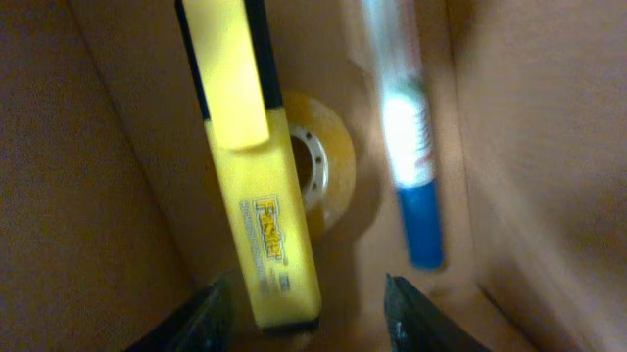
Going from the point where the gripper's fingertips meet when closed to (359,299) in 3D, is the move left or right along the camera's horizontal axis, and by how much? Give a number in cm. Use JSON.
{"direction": "right", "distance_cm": 2.3}

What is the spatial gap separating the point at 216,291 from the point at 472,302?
12.2cm

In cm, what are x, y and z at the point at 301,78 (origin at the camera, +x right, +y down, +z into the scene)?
(-0.4, -3.6, 12.0)

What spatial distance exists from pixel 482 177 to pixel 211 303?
10.5 centimetres

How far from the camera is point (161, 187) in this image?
13.0cm

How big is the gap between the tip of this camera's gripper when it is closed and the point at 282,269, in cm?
1.5

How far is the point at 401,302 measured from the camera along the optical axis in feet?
0.258

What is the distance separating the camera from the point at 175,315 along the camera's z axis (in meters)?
0.067

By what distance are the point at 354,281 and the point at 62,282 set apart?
0.109 m

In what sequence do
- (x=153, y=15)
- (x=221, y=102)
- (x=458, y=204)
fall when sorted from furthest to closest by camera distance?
(x=458, y=204), (x=153, y=15), (x=221, y=102)

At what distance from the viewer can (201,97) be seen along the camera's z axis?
0.286 feet

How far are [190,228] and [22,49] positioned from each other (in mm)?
81

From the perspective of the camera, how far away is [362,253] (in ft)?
0.468

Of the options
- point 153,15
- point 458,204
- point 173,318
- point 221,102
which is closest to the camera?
point 173,318

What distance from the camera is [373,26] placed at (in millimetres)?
112

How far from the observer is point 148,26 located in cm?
11.2

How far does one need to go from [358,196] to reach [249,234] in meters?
0.052

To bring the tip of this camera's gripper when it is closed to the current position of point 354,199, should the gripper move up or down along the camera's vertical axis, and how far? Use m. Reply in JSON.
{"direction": "up", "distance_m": 0.024}

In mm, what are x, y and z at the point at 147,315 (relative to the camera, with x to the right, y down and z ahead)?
(-62, 53, 120)

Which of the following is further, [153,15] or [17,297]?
[153,15]

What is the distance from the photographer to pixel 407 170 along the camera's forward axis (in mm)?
126

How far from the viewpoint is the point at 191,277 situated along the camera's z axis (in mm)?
142

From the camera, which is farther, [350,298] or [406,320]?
[350,298]

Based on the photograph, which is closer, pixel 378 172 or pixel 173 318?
pixel 173 318

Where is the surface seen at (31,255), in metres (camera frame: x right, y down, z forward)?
(-0.074, 0.021, 0.084)

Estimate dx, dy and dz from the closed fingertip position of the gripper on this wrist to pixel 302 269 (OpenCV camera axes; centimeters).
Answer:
(-0.3, -0.3, 1.2)
